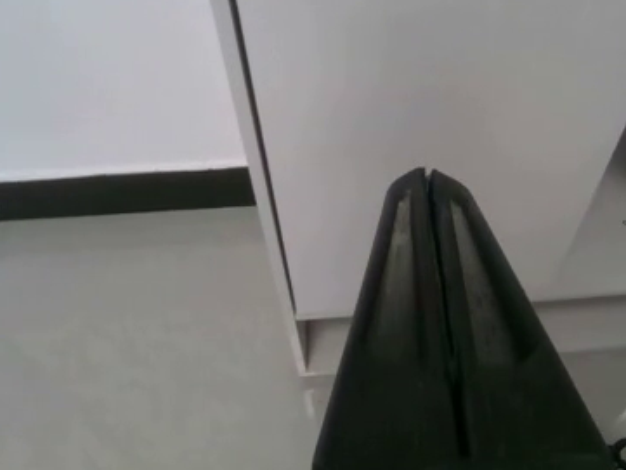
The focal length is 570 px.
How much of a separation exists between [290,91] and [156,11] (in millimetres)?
284

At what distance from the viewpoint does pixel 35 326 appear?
0.624m

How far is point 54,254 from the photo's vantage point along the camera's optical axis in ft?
2.201

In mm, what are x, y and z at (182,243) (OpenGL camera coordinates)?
(-145, -9, -665)

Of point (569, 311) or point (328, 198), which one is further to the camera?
point (569, 311)

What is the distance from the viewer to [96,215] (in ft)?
2.266

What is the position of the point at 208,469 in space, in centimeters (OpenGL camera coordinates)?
(-9.2, -21.1, -53.3)

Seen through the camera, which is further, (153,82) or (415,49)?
(153,82)

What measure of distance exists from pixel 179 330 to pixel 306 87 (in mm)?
391

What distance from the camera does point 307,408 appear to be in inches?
21.89

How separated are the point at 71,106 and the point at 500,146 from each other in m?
0.446

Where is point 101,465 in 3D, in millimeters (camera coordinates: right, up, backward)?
(-189, -208, -543)

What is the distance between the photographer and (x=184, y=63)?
0.547 meters

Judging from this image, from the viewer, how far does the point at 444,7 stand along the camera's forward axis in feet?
0.821

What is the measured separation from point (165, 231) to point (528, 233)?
433 mm

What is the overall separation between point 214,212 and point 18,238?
0.221 metres

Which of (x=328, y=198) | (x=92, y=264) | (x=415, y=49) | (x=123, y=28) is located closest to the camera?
(x=415, y=49)

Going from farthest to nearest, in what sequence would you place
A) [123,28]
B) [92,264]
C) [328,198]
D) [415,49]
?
[92,264]
[123,28]
[328,198]
[415,49]

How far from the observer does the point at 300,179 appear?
13.24 inches

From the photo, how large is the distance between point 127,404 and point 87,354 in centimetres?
7.2

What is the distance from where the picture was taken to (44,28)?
1.726 feet

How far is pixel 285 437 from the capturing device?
0.542 m

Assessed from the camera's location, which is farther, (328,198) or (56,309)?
(56,309)
